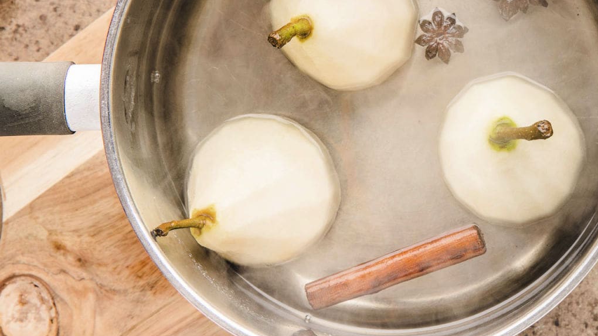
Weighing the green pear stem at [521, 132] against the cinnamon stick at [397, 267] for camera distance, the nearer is the green pear stem.
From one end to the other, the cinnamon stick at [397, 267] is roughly three inches.
